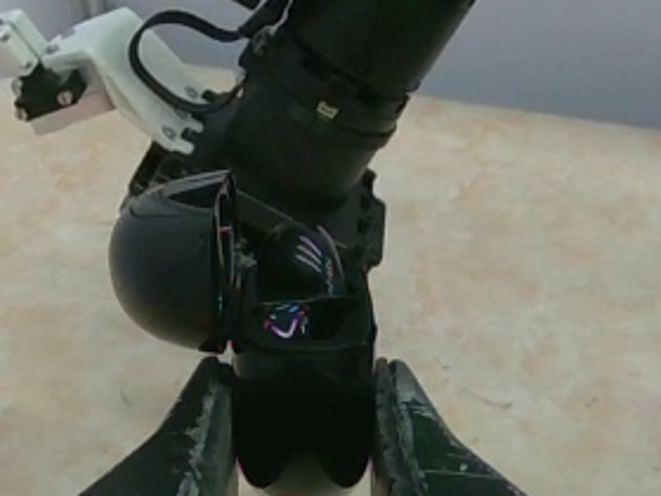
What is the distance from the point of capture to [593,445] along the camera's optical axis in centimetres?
43.4

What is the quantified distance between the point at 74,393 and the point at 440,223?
26.2cm

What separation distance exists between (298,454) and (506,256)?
0.461 meters

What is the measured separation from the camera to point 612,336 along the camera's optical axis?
50.3 centimetres

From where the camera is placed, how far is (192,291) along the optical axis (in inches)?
4.82

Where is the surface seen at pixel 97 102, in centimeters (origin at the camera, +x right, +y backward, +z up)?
(-8.8, -34.9, 5.5)

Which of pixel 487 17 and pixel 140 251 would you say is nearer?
pixel 140 251

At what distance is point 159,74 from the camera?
364 mm

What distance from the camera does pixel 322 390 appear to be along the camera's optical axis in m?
0.122

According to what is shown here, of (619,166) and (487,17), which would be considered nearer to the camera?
(619,166)

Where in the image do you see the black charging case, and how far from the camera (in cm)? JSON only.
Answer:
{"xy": [305, 426], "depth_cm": 12.4}

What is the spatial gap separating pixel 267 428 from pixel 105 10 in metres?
0.869

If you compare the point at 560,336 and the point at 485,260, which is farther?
the point at 485,260

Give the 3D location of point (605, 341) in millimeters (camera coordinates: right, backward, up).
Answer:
(148, -499, -50)

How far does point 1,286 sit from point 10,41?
264 mm

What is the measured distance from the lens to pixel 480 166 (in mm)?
672

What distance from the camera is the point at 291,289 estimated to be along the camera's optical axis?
5.22 inches

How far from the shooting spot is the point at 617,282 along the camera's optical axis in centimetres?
54.8
